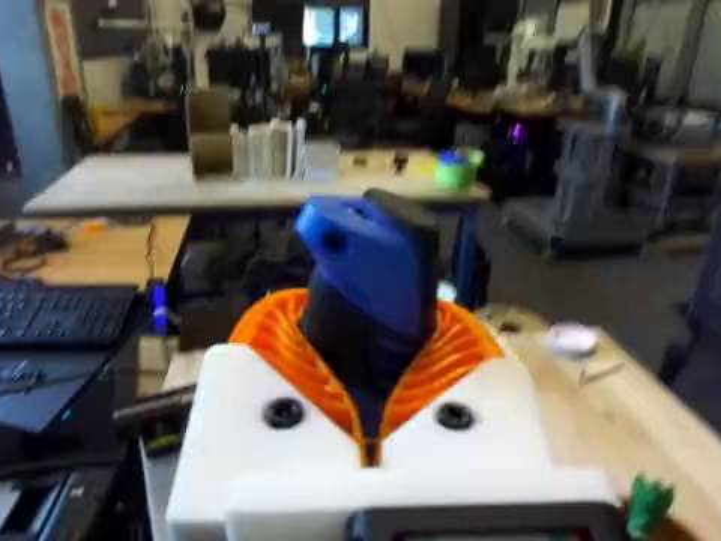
[request] Compute the norm of the vector from the surface at <485, 45> to the surface at <96, 72>. Use meters. Answer in JSON.
[reply] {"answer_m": 2.90}
[request] Camera-to-surface at <96, 72> range in meters? Answer in JSON.
[reply] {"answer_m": 3.68}
[request] How far is the surface at <485, 45> beyond the surface at <377, 176> as seen from the camera in meters? Answer in JSON.
[reply] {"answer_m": 2.15}
[request] Does the surface at <415, 293> lie farther from the camera than the surface at <87, 83>? Answer in JSON.
[reply] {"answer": false}
